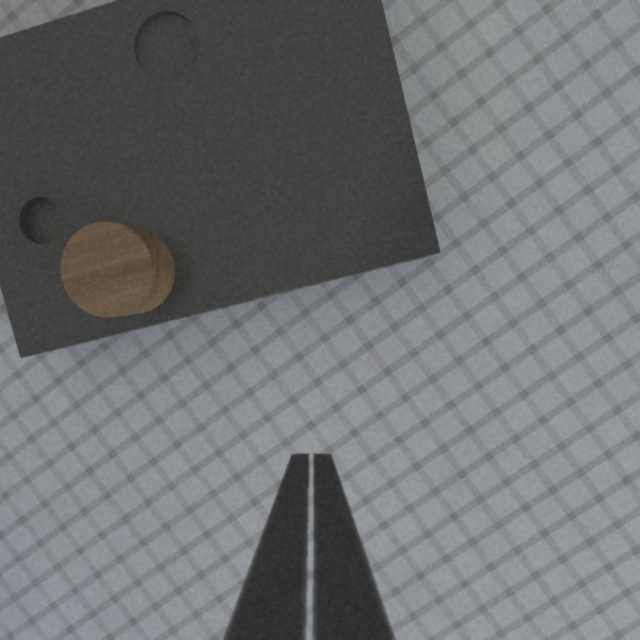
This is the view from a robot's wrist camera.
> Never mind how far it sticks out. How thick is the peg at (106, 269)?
3.9 centimetres
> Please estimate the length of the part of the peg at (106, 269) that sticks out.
2.5 centimetres
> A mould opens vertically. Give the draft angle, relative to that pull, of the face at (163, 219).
90°
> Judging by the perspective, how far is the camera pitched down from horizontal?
83°
